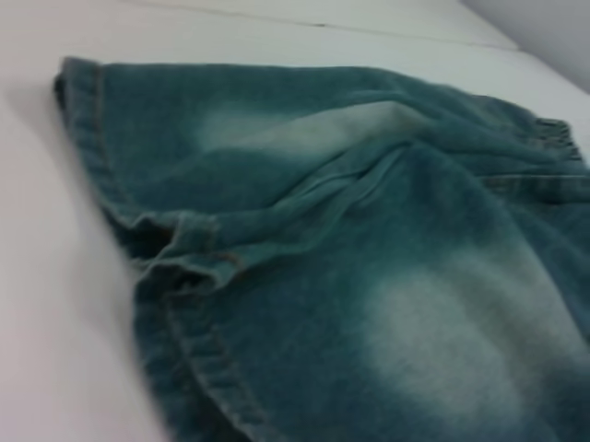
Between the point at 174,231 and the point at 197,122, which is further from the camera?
the point at 197,122

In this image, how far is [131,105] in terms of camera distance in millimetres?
331

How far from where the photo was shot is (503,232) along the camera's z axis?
359mm

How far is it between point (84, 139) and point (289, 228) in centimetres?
11.8

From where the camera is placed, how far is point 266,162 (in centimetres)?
32.0

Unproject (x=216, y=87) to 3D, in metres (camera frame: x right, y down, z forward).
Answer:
(-0.050, -0.093, 0.382)

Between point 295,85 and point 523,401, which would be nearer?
point 523,401

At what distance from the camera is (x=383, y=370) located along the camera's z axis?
0.26 m

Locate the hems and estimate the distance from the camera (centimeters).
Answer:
[176,239], 22.6 centimeters

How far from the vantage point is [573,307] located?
0.36 meters

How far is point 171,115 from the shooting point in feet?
1.14

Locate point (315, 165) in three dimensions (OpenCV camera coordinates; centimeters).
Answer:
(1.6, -3.5, 33.4)

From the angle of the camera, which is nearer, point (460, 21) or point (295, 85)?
point (295, 85)

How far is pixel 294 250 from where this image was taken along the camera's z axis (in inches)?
11.05

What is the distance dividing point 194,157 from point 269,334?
116 mm

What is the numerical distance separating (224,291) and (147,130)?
4.94 inches

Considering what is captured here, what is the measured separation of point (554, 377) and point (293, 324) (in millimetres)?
146

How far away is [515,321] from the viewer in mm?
315
